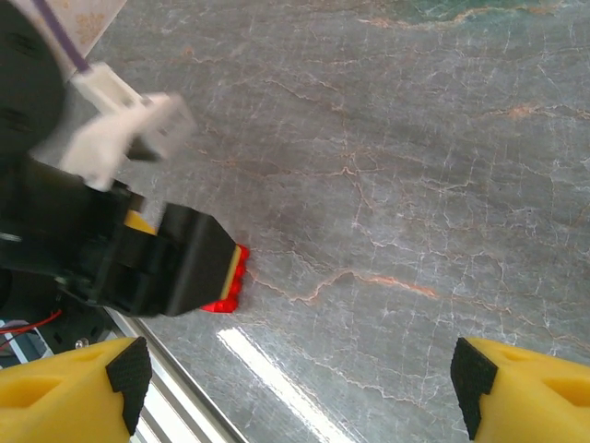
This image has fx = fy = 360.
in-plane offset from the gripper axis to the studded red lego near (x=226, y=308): left 0.064 metres, then down 0.138 metres
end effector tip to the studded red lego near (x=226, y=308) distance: 0.238 metres
